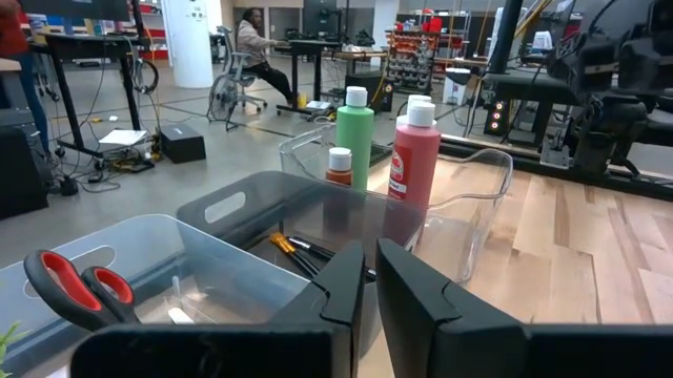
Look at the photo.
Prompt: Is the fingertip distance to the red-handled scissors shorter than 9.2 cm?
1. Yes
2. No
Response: 2

